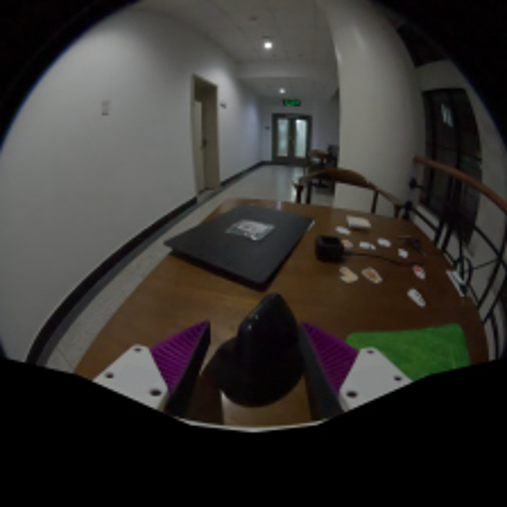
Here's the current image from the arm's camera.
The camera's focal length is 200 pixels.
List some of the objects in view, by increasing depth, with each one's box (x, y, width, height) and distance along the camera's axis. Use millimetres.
- small sticker: [407, 290, 19, 18], 257 mm
- small sticker: [362, 267, 21, 16], 312 mm
- small sticker: [340, 267, 18, 16], 316 mm
- black laptop: [165, 206, 150, 81], 375 mm
- clear plastic packet: [226, 220, 48, 20], 428 mm
- white box: [346, 215, 25, 16], 471 mm
- wooden chair: [294, 167, 111, 50], 1113 mm

